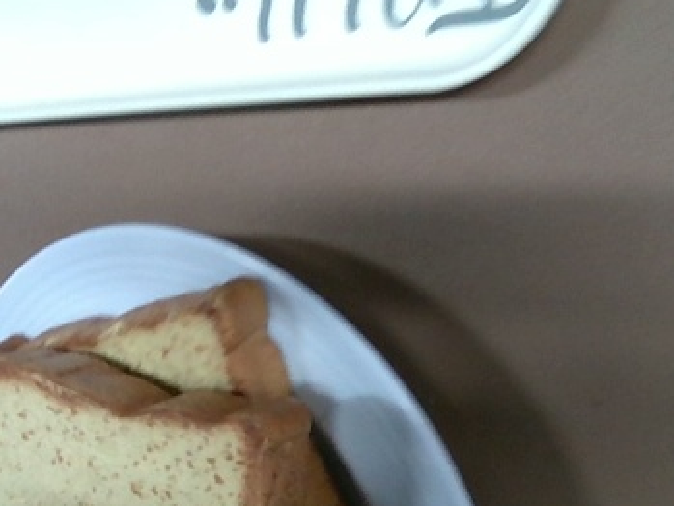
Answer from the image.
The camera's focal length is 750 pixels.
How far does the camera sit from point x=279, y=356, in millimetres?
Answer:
196 mm
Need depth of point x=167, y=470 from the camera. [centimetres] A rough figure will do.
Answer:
15 cm
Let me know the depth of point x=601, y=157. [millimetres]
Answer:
185 mm
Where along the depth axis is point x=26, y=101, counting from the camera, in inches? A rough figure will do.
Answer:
11 in
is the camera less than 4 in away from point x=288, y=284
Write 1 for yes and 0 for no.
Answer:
0
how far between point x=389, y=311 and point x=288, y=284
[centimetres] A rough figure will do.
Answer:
4 cm
